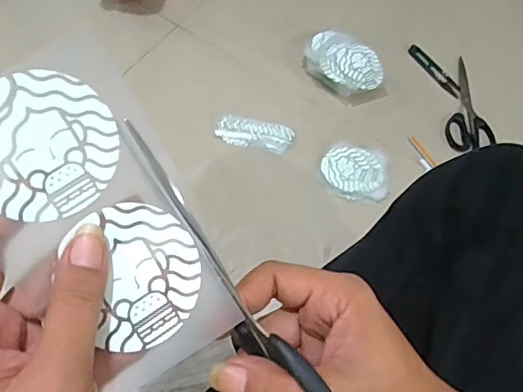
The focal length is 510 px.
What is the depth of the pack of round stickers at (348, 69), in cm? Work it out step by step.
Edge pixels: (310, 38), (381, 88)
Real span parallel to the image plane ≈ 13.6 cm
Span in pixels = √((381 − 310)² + (88 − 38)²) = 87 px
Distance = focal length × real span ÷ span in pixels = 510 × 13.6 ÷ 87 = 79.7 cm
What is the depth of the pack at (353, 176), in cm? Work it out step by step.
Edge pixels: (320, 171), (387, 171)
Real span parallel to the image plane ≈ 9.5 cm
Span in pixels = 387 − 320 = 67 px
Distance = focal length × real span ÷ span in pixels = 510 × 9.5 ÷ 67 = 72.3 cm
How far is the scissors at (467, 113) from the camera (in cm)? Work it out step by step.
Edge pixels: (459, 56), (495, 144)
Real span parallel to the image plane ≈ 15.3 cm
Span in pixels = √((495 − 459)² + (144 − 56)²) = 95 px
Distance = focal length × real span ÷ span in pixels = 510 × 15.3 ÷ 95 = 82.1 cm
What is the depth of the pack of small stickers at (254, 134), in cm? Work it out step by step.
Edge pixels: (215, 126), (293, 142)
Real span parallel to the image plane ≈ 11.5 cm
Span in pixels = √((293 − 215)² + (142 − 126)²) = 80 px
Distance = focal length × real span ÷ span in pixels = 510 × 11.5 ÷ 80 = 73.3 cm
